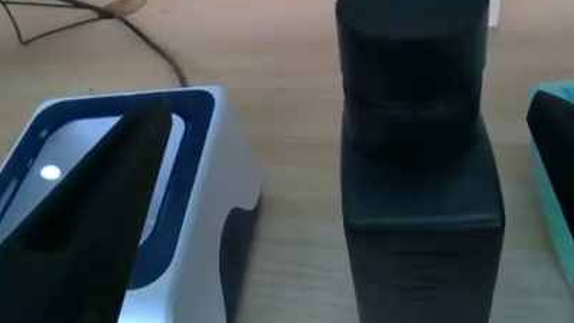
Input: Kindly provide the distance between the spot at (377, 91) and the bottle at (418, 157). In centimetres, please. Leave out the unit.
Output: 1.9
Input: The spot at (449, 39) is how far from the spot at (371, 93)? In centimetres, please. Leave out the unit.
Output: 1.9
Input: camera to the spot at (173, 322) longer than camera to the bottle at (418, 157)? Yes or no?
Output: Yes
